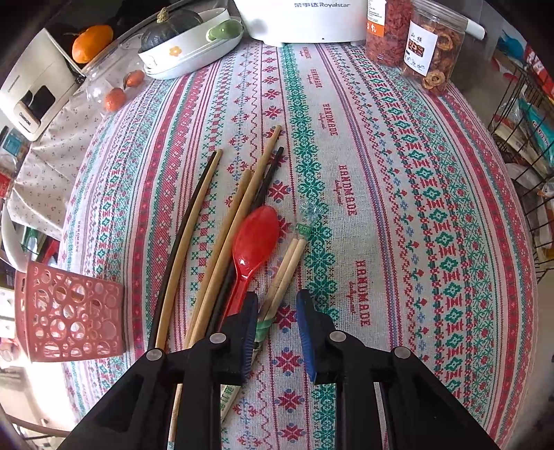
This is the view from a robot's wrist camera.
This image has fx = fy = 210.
**Question:** am i right that point (373, 351) is further from camera than point (153, 317)
1. No
2. Yes
**Answer:** 1

**Question:** Give the depth of point (194, 154) relative to the camera.
1. 7.9 centimeters
2. 17.0 centimeters
3. 1.7 centimeters
4. 3.7 centimeters
**Answer:** 2

**Question:** the depth at the red spoon near (255, 242)?
1. 22.1 centimeters
2. 13.0 centimeters
**Answer:** 2

